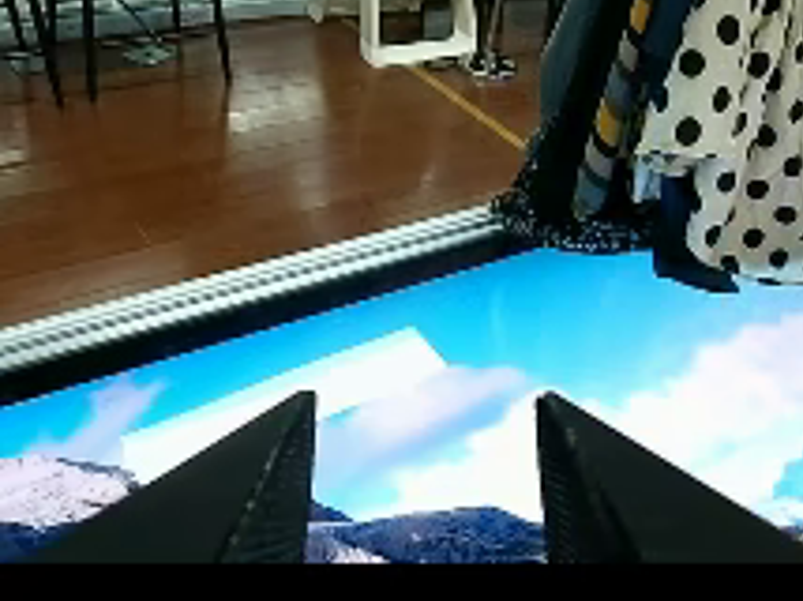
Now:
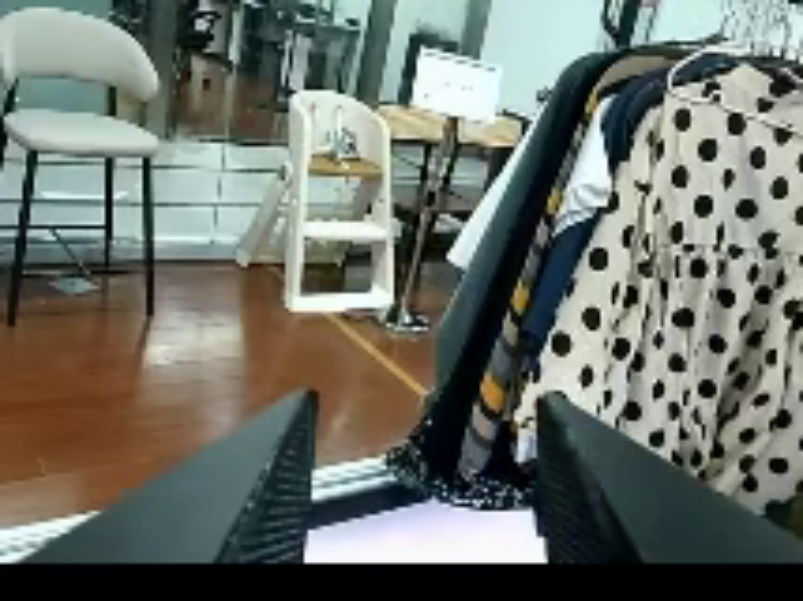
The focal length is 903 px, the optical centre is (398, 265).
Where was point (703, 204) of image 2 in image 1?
out of view
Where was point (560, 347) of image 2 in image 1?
[690, 68]
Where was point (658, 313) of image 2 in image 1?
[801, 20]
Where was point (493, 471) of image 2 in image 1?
[609, 212]
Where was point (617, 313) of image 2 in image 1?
[756, 22]
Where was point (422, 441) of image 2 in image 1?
[528, 186]
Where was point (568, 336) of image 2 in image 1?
[699, 54]
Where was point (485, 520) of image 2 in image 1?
[600, 266]
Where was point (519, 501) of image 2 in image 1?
[636, 242]
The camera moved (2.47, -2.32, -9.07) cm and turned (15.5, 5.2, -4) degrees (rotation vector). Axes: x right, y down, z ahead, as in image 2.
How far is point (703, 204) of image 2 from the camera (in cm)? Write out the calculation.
In image 1: out of view, so can't triangulate
Depth ~ 109.8 cm
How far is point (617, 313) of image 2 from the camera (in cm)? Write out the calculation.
In image 1: (756, 22)
Lens distortion: small
With the camera's turn undone = (756, 22) rotated by (-15.5, -5.2, 4) degrees = (661, 296)
Parallax in x = 661 - 617 = 44 px
Pixels from centre = 661 - 398 = 263 px
Depth = (focal length * move right - pixels from centre * move ahead) / parallax = (903 * 2.47 - 263 * (-9.07)) / 44 = (2230.41 - (-2385.41)) / 44 = 4615.82 / 44 = 104.9 cm
